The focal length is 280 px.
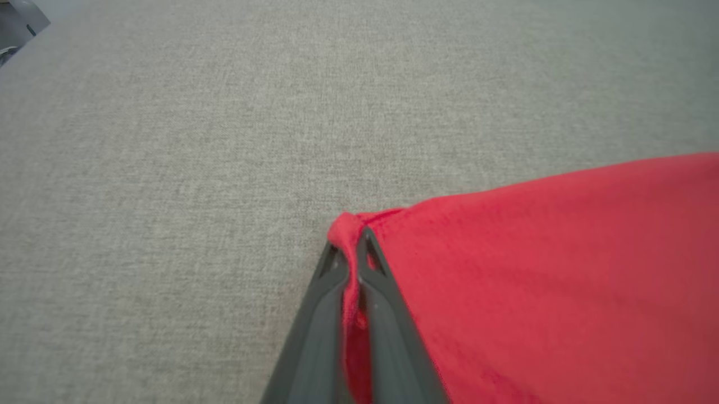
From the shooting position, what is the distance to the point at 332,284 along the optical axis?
7.5cm

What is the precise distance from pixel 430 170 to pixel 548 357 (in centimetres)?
7.9

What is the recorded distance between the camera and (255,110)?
0.14 meters

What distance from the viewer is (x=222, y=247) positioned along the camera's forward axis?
0.10m

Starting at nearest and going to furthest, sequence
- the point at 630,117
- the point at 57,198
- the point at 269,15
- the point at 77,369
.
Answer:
the point at 77,369, the point at 57,198, the point at 630,117, the point at 269,15

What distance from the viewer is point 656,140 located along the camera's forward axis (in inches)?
5.20

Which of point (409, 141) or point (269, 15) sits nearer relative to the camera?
point (409, 141)

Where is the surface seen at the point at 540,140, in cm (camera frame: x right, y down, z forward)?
(8.6, -3.6, 12.9)

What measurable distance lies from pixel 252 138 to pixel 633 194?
168 millimetres

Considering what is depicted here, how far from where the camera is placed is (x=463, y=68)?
15.6cm

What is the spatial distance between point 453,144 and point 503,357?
0.09 metres

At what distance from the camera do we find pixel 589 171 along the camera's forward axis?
4.67 inches

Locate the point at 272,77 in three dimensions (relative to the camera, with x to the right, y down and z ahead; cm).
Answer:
(-4.8, -7.6, 14.9)

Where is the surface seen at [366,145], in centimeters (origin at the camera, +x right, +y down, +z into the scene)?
(0.3, -3.2, 12.6)

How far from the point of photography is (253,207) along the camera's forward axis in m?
0.11

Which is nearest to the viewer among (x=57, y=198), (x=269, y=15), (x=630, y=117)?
(x=57, y=198)

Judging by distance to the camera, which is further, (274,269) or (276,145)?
(276,145)

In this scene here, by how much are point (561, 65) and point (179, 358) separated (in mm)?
236

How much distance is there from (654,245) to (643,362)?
46mm

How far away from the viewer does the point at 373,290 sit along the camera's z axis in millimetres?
75

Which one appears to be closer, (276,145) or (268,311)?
(268,311)

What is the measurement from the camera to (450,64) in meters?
0.16

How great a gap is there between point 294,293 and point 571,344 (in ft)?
0.30
